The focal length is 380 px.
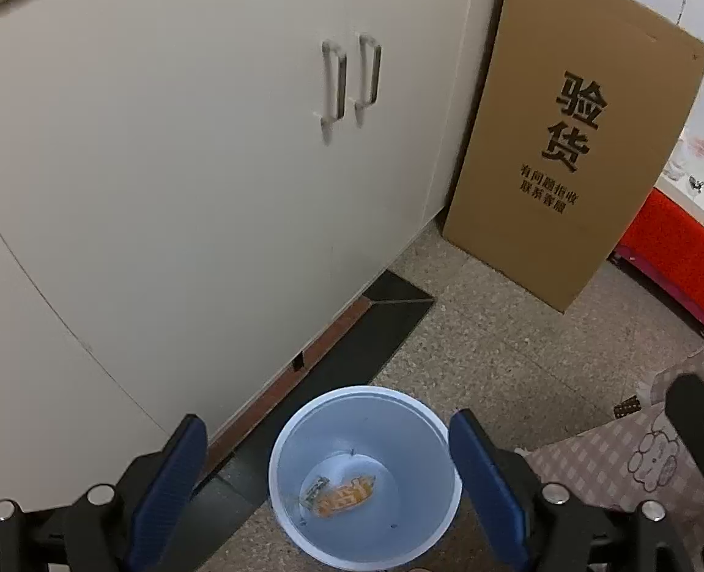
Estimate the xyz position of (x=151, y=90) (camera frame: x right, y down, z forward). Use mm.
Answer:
(-140, -144, 216)

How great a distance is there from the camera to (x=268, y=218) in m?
0.426

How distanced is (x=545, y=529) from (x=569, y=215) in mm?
897

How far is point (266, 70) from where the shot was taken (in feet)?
0.971

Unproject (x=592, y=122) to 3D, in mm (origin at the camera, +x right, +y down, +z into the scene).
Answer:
(504, -351, 615)

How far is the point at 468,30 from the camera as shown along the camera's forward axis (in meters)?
0.571

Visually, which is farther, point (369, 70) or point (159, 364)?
point (369, 70)

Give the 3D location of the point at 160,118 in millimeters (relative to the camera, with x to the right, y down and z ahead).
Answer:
(-140, -130, 237)

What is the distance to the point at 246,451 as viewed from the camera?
658 mm

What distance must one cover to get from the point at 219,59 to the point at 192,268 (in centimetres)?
20.7

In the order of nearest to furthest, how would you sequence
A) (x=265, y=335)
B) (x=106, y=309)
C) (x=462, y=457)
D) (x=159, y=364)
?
(x=462, y=457), (x=106, y=309), (x=159, y=364), (x=265, y=335)

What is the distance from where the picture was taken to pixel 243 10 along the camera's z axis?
0.234m

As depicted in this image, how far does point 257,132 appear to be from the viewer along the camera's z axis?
33.3 cm

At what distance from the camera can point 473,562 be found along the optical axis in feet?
1.776

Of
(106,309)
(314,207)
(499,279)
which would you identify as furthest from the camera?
(499,279)

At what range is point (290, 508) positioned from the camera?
49.5 cm

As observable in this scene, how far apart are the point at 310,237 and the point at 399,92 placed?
0.259 metres

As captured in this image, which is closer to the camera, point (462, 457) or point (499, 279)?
point (462, 457)

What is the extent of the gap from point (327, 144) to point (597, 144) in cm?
60.2

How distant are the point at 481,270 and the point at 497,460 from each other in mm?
994

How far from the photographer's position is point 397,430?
0.538 m

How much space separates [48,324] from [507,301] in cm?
98.1

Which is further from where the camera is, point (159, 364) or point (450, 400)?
point (450, 400)
